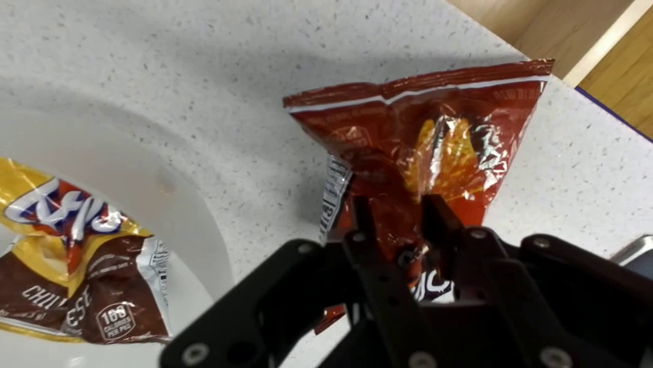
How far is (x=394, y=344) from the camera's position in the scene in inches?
2.87

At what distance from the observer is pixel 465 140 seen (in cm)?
16.7

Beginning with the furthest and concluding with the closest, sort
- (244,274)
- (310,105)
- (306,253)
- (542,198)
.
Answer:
1. (244,274)
2. (542,198)
3. (310,105)
4. (306,253)

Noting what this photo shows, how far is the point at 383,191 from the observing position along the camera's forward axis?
16.8 centimetres

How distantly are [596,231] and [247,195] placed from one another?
23.4 centimetres

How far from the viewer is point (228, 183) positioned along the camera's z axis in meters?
0.23

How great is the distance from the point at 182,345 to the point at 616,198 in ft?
0.87

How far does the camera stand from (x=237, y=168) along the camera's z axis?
0.22 meters

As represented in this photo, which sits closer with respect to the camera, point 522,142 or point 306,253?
point 306,253

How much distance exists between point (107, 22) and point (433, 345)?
0.656 feet

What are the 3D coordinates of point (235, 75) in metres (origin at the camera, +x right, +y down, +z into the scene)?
(-0.049, -0.054, 0.195)

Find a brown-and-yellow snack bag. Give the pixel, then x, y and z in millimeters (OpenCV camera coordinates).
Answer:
(102, 306), at (-133, 74, 218)

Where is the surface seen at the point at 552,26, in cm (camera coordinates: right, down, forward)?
(17.8, -12.2, 29.8)

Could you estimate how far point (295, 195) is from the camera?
23.5 centimetres

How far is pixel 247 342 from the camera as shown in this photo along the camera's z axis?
0.08 metres

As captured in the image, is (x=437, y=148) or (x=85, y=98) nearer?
(x=437, y=148)

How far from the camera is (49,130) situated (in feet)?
0.48

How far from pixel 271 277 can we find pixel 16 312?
19.6 cm
